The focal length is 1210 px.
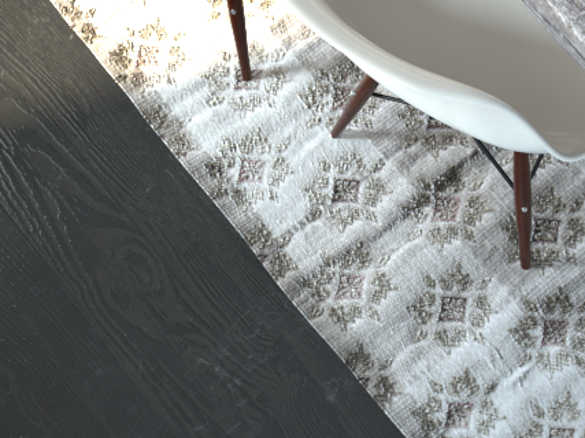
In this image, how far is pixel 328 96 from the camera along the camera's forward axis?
2.06 metres

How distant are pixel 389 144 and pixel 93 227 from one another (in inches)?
20.1

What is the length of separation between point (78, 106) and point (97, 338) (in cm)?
41

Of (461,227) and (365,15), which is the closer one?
(365,15)

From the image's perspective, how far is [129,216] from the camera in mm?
2053

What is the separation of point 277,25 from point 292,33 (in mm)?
31

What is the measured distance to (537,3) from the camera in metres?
1.23

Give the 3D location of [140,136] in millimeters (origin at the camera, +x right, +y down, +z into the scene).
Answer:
(-256, -141, 2093)

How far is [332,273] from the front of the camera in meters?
1.97

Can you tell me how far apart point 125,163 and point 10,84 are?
260 millimetres

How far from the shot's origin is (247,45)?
2.02 meters

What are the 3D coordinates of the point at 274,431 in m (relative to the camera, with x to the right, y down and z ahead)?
(-0.03, 0.33, 1.92)

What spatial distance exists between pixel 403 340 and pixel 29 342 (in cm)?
60

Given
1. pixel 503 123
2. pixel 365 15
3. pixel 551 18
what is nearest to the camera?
pixel 551 18

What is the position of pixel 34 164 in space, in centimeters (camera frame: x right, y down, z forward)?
(-43, -9, 210)

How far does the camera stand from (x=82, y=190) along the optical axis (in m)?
2.08

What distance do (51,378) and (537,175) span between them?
85 centimetres

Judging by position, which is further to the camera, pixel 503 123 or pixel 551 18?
pixel 503 123

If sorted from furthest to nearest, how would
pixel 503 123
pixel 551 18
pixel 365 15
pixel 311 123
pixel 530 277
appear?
pixel 311 123 → pixel 530 277 → pixel 365 15 → pixel 503 123 → pixel 551 18

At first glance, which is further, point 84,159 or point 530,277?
point 84,159

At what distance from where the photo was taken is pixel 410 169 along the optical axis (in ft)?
6.58

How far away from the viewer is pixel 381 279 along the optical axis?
1.95 m

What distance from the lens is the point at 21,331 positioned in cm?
202
